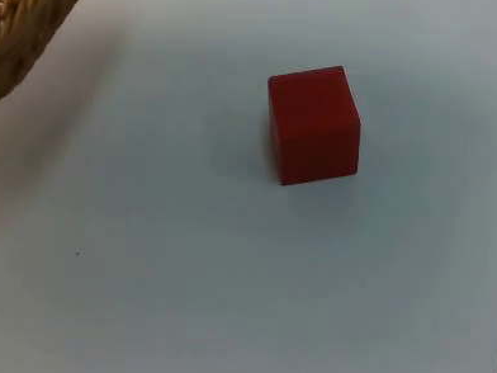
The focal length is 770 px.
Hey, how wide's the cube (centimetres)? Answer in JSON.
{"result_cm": 5.3}
